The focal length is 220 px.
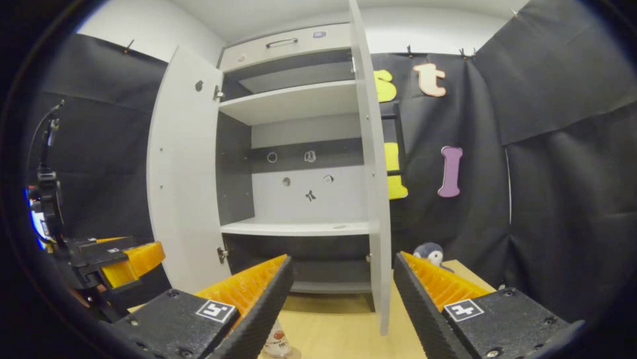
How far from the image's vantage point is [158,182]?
0.395m

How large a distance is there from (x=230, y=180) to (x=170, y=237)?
13.74 inches

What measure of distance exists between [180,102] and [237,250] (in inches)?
22.55

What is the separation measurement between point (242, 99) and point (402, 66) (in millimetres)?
984

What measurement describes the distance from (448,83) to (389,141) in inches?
22.76

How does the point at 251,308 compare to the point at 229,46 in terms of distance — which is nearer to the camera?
the point at 251,308

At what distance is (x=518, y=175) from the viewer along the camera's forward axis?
749 mm

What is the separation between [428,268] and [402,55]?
141.1 cm

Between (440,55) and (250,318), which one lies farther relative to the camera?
(440,55)

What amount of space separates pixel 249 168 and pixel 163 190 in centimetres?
46.9

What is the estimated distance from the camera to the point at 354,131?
80.2 cm

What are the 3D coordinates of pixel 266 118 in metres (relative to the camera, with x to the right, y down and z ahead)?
(-0.213, -0.275, 0.806)

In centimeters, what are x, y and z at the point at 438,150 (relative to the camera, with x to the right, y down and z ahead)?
(60.9, -16.3, 94.8)

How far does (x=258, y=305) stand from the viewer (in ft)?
0.283

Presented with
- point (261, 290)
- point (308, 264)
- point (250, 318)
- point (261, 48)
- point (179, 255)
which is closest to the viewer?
point (250, 318)

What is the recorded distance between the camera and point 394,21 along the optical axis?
3.697 ft

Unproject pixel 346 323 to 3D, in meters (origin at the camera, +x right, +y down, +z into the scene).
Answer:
(0.066, 0.462, 0.466)

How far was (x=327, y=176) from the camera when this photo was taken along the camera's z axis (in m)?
0.823

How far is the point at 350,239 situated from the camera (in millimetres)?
857

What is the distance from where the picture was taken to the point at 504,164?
0.841 m

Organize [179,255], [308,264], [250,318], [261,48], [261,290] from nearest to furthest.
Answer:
[250,318] → [261,290] → [179,255] → [261,48] → [308,264]

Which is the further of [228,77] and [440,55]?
[440,55]

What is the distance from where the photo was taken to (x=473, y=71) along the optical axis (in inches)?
34.94
